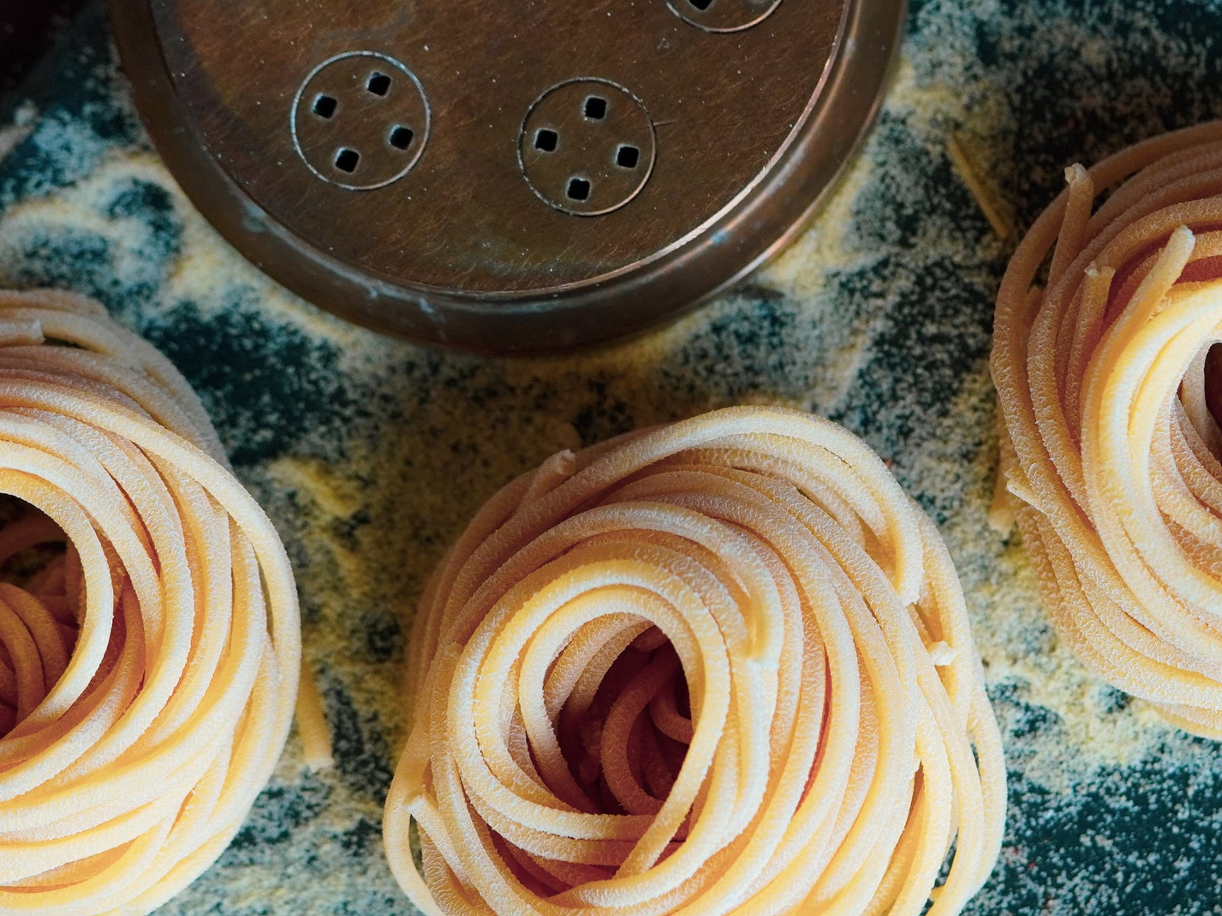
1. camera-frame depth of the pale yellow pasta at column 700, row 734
Around 24.8 cm.
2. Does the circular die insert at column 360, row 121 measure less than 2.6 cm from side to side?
yes
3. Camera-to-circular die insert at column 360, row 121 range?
Roughly 27.2 cm from the viewpoint.
